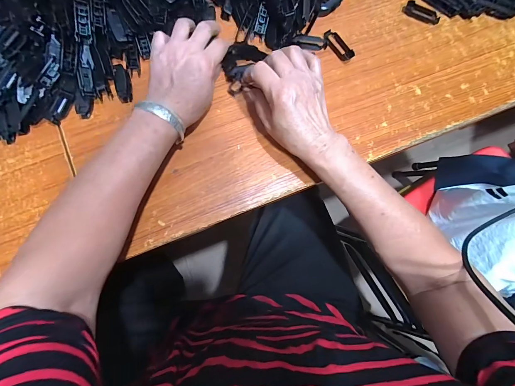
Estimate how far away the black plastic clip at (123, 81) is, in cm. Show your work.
Edges: (118, 64), (126, 103)
True span ≈ 5.4 cm
Span in pixels = √((126 - 118)² + (103 - 64)²) = 40 px
Focal length ≈ 280 px
Distance = focal length × true span / span in pixels = 280 × 5.4 / 40 = 37.8 cm
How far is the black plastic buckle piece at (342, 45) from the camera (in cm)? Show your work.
Edges: (325, 32), (350, 59)
True span ≈ 5.6 cm
Span in pixels = √((350 - 325)² + (59 - 32)²) = 37 px
Distance = focal length × true span / span in pixels = 280 × 5.6 / 37 = 42.4 cm
